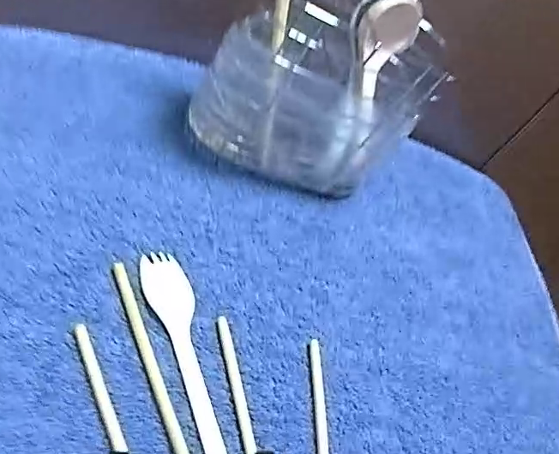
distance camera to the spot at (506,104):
51.8 cm
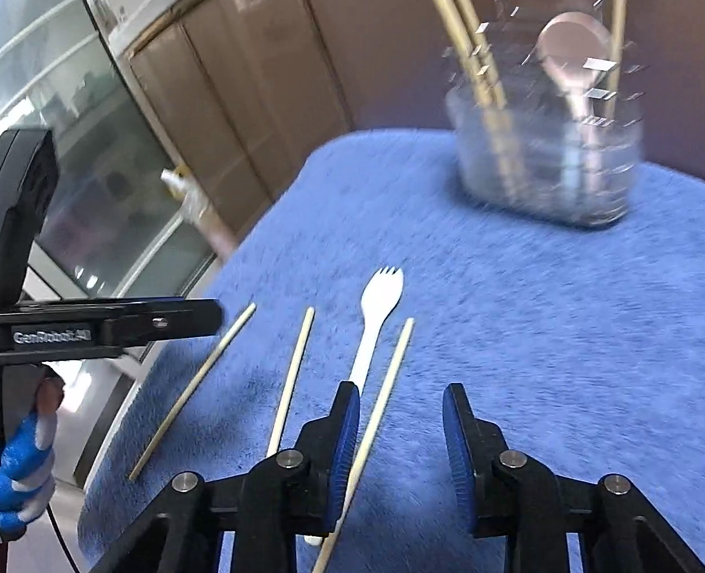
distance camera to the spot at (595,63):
15.2 cm
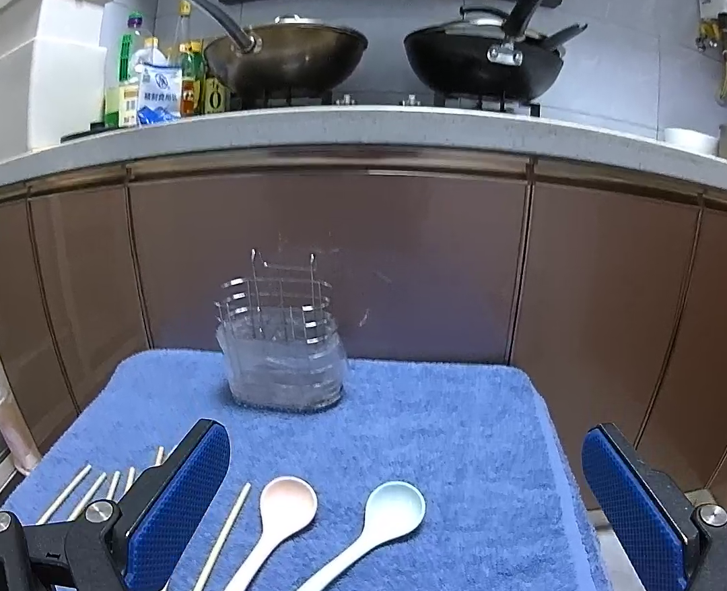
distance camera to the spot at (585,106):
91.2 cm
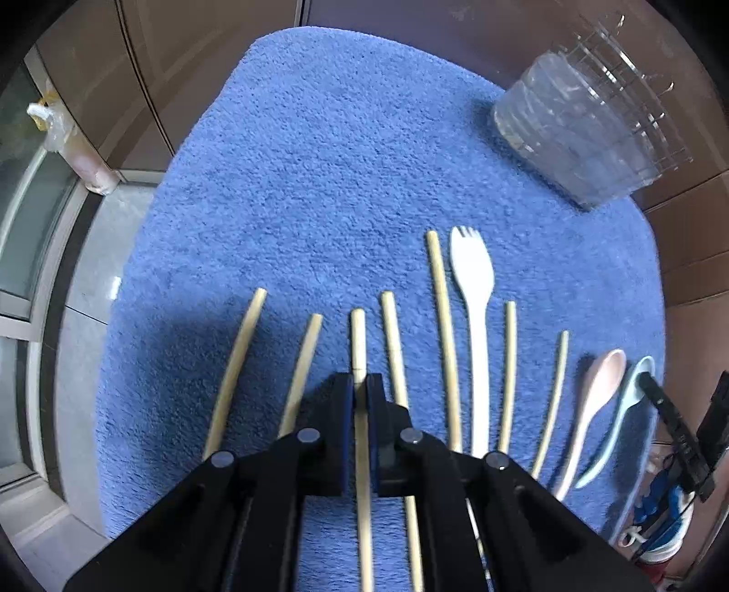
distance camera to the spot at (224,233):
12.5 cm
